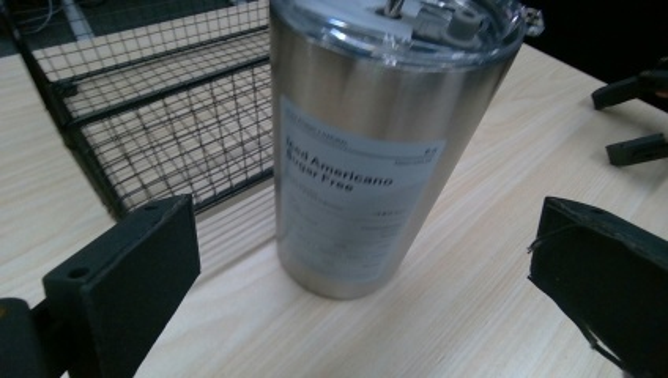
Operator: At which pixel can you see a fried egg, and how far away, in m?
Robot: no fried egg visible
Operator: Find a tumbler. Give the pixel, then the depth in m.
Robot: [371, 148], 0.122 meters
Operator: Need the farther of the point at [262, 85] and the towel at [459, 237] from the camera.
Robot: towel not found
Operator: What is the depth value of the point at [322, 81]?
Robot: 0.109 meters
